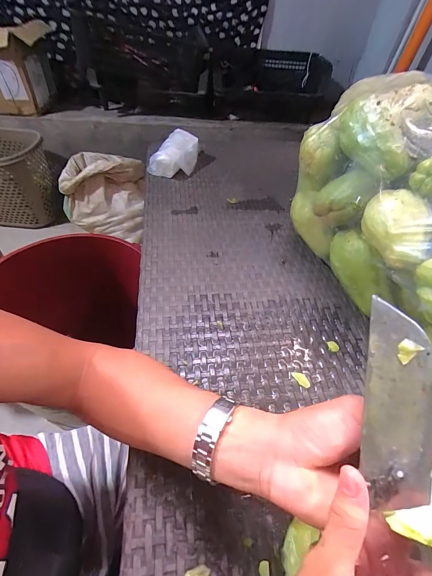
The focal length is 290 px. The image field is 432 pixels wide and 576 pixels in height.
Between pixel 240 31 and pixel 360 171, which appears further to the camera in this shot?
pixel 240 31

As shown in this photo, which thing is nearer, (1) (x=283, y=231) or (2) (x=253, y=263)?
(2) (x=253, y=263)

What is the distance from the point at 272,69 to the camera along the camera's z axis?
4.663 ft

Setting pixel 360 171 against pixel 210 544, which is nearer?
pixel 210 544

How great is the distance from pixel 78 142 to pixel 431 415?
1720mm

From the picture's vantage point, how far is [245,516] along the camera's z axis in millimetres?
291

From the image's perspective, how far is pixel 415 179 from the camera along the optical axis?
343mm

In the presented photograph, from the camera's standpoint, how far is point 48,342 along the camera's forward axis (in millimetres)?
282

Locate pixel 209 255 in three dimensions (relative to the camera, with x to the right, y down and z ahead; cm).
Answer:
(-1.2, -5.9, 52.2)

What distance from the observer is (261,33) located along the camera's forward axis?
52.13 inches

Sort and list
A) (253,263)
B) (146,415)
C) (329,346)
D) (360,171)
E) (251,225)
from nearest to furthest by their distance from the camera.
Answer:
1. (146,415)
2. (360,171)
3. (329,346)
4. (253,263)
5. (251,225)

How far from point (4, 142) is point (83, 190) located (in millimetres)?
522

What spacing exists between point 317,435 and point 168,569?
0.196 m

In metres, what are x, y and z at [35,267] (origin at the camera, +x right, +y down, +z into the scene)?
(-0.467, -0.053, 0.742)

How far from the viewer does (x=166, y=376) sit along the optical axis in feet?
0.998

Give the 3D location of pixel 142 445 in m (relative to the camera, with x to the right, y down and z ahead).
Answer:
(-0.070, 0.151, 0.275)

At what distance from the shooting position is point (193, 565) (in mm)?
264

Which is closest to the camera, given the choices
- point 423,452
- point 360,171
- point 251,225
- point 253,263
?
point 423,452

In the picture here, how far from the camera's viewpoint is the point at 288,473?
207mm

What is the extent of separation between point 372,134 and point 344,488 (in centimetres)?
38.5

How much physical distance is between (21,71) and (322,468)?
1.649 meters

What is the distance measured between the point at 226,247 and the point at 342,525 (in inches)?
16.76

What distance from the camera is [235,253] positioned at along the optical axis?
1.731 feet
